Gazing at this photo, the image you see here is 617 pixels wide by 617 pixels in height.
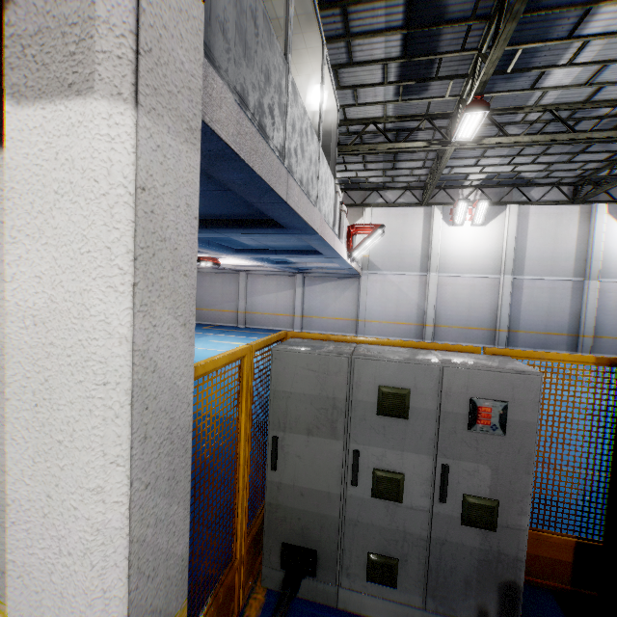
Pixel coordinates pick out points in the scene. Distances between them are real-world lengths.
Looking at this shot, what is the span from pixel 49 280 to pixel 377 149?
482 inches

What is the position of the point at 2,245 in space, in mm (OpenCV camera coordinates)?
(-1417, -292, 1428)

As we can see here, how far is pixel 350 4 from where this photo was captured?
6.86m

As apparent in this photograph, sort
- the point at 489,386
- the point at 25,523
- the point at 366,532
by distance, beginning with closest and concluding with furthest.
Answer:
the point at 25,523
the point at 489,386
the point at 366,532

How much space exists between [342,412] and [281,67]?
148 inches

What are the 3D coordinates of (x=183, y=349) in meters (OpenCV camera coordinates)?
(-0.58, 0.19, 1.44)

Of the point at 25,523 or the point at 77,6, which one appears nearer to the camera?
the point at 77,6

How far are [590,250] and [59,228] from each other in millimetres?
21963

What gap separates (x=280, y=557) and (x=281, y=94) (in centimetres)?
472

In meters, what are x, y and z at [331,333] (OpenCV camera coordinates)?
(1.47, 1.59, 19.95)

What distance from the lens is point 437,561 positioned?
2.43 m

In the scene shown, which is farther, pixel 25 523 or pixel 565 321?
pixel 565 321

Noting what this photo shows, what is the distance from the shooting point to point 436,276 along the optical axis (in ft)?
58.9

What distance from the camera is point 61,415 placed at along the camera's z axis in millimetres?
1118

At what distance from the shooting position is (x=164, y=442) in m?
1.35

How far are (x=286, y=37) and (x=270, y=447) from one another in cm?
451

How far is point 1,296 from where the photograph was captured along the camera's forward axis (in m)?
1.44

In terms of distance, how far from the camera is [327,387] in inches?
101

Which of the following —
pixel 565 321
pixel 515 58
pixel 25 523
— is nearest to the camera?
pixel 25 523

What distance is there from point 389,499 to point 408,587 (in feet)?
2.41

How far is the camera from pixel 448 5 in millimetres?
6848

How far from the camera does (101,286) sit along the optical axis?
1.07 meters

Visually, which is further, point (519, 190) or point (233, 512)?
point (519, 190)
